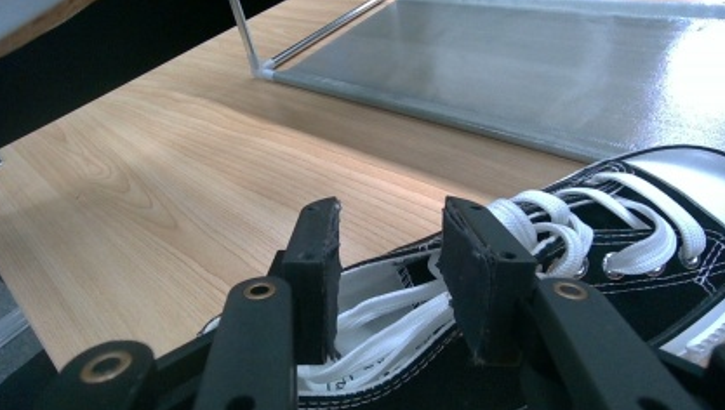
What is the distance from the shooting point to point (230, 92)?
1.325 ft

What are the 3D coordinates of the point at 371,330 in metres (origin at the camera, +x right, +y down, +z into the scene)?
(0.003, 0.047, 0.139)

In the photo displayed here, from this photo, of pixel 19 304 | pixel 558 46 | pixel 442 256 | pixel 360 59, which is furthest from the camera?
pixel 360 59

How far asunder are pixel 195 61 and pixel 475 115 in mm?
371

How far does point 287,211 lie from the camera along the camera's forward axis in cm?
26.4

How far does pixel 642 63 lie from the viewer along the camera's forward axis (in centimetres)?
31.5

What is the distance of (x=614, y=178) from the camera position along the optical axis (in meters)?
0.166

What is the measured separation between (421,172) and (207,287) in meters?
0.160

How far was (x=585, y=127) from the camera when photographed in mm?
272

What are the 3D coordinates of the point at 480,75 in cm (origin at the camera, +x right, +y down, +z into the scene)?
(10.7, -11.8, 34.3)

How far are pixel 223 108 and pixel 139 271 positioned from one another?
0.198 m

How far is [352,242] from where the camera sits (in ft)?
0.769

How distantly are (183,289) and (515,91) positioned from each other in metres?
0.294

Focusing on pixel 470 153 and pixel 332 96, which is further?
pixel 332 96

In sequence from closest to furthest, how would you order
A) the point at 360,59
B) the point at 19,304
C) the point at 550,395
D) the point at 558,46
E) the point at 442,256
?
1. the point at 550,395
2. the point at 442,256
3. the point at 19,304
4. the point at 558,46
5. the point at 360,59

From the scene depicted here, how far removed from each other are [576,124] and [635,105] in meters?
0.049

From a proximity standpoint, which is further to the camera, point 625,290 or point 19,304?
point 19,304

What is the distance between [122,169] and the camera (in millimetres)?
336

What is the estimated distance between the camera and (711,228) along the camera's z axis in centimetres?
15.0

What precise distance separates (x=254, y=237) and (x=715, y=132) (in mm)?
310

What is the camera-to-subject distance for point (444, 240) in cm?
10.5

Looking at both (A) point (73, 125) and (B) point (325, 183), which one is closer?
(B) point (325, 183)

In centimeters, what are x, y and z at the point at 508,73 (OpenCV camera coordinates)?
(13.0, -11.7, 33.7)
